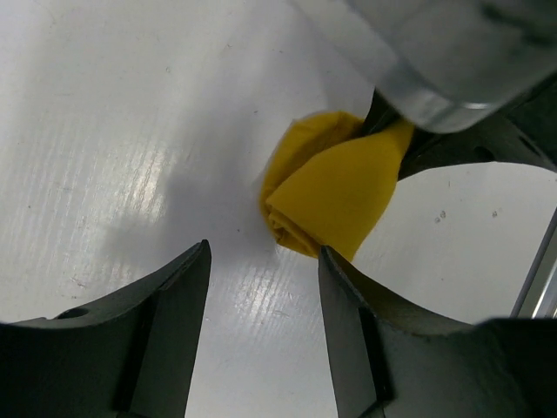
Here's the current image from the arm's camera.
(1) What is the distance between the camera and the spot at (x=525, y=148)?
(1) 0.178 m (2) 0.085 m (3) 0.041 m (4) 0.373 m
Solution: 2
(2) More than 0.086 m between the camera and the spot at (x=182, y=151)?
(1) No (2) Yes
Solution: 2
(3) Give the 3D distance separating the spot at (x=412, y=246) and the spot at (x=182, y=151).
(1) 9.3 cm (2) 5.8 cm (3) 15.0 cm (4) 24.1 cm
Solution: 3
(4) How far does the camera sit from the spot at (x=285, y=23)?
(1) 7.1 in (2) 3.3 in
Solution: 1
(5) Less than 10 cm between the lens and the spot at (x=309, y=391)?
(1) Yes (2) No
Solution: 2
